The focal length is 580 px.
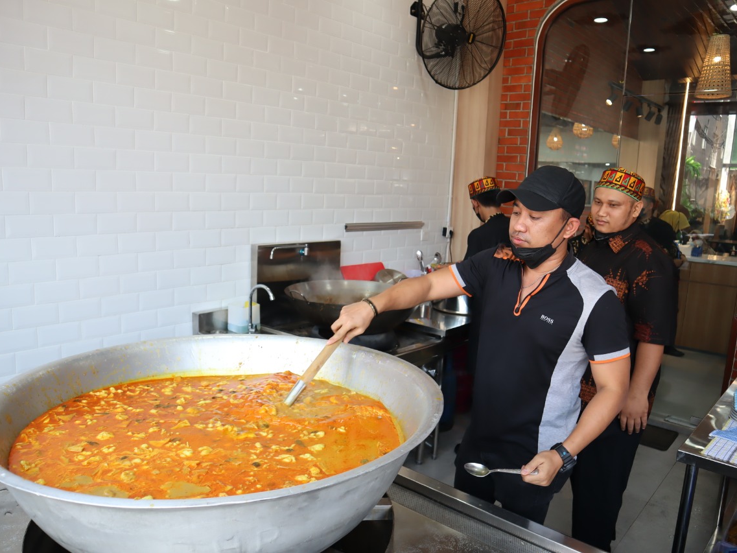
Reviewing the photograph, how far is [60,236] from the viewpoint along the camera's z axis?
111 inches

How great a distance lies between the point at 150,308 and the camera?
3258mm

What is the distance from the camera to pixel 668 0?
185 inches

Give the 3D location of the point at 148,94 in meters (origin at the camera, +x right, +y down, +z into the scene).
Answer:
(-1.18, -0.97, 3.09)

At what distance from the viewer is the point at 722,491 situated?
3063 millimetres

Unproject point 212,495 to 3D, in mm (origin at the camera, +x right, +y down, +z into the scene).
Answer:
(-338, 474, 1248)

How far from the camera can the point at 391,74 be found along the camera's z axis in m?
4.63

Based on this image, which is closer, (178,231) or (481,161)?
(178,231)

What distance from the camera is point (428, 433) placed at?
1.16m

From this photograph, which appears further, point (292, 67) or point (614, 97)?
point (614, 97)

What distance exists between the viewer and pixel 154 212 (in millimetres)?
3202

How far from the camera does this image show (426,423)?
123cm

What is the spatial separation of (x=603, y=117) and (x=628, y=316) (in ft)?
9.82

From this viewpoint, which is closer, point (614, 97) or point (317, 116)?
point (317, 116)

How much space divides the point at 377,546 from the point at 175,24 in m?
2.93

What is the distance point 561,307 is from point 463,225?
141 inches

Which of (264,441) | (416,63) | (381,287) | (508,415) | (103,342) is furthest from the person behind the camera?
(416,63)

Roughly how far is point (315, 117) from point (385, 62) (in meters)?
0.91

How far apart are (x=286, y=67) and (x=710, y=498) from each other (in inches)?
151

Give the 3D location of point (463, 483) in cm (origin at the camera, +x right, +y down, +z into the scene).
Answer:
(37, 81, 227)

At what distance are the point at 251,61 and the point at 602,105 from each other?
3198mm

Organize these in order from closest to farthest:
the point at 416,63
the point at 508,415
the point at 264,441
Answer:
the point at 264,441 → the point at 508,415 → the point at 416,63

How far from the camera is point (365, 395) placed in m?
1.78
